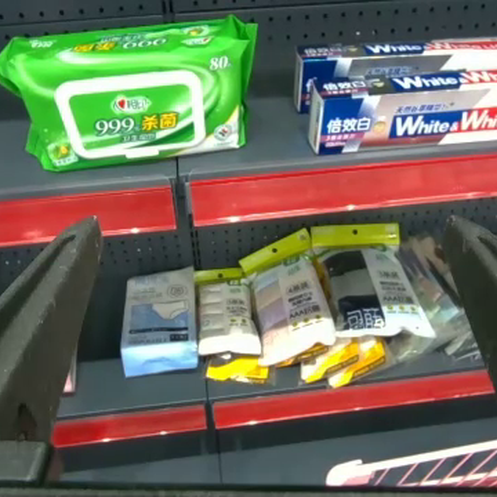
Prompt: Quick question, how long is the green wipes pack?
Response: About 18.8 centimeters.

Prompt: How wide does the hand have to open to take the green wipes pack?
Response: About 11.2 centimeters.

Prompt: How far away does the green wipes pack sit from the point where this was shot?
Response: About 36.9 centimeters.

